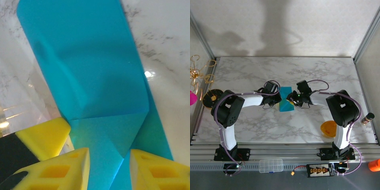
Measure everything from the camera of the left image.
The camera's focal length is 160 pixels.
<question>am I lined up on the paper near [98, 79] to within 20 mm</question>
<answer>no</answer>
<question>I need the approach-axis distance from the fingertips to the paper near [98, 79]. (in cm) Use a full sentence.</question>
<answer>Along the tool axis, the paper near [98, 79] sits beyond the tool tip by 2.2 cm.</answer>
